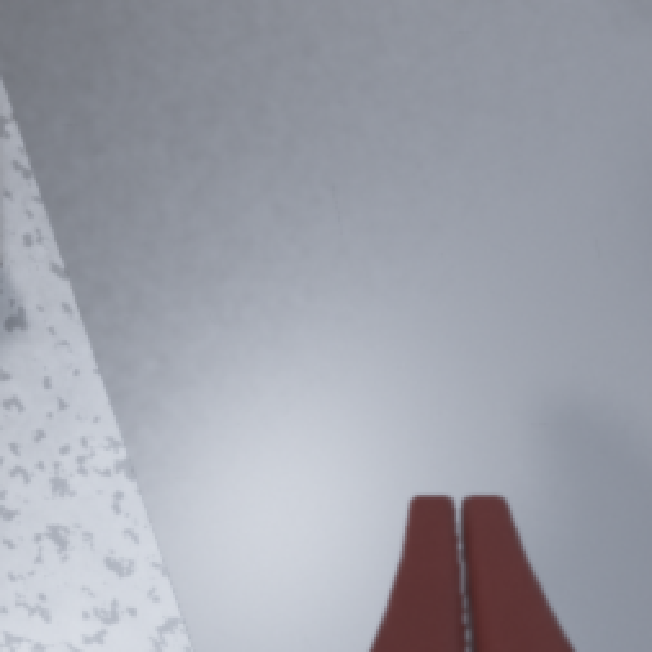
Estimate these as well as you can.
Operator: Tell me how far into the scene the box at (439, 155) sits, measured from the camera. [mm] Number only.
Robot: 223
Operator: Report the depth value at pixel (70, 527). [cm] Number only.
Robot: 33.4
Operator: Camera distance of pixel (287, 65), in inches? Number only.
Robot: 8.8
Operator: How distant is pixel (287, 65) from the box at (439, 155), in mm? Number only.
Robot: 35
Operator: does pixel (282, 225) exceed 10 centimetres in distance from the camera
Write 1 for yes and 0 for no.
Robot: 1
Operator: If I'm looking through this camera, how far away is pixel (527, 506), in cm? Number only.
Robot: 24.6
